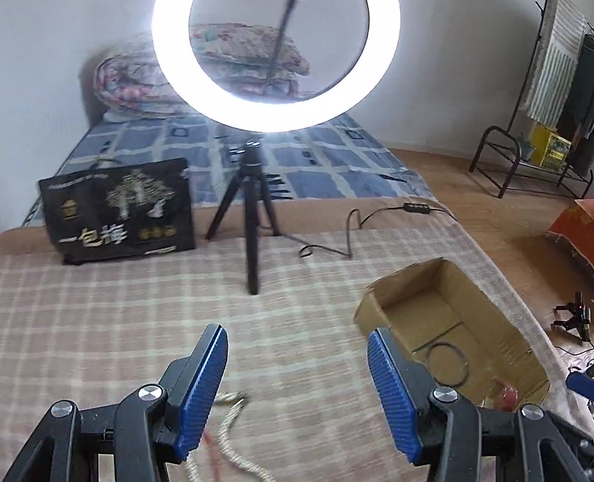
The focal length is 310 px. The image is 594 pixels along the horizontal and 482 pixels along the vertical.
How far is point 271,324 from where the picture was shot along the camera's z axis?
391 millimetres

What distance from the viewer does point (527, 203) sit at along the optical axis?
1.688m

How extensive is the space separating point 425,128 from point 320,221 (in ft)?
5.366

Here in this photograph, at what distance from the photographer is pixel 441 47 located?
1452mm

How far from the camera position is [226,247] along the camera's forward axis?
0.491m

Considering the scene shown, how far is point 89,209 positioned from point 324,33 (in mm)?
1442

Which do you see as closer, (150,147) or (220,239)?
(220,239)

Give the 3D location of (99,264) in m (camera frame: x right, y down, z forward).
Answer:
(-0.305, 0.034, 0.417)

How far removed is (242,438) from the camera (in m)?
0.272

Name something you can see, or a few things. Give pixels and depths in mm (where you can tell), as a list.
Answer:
- black bag [121, 209]: 397 mm
- black tripod [251, 217]: 409 mm
- open cardboard box [506, 327]: 360 mm
- black ring [445, 361]
- red bracelet [506, 396]

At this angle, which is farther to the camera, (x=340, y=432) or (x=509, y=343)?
(x=509, y=343)

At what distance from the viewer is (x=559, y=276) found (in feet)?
3.715

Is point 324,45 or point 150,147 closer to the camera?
point 150,147

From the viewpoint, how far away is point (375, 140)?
1.038 metres

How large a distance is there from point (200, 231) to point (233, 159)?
1.063ft

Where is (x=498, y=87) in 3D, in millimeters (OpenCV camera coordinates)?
(1412, -1097, 1680)

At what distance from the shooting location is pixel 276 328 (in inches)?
15.25

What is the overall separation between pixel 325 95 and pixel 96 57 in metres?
1.070
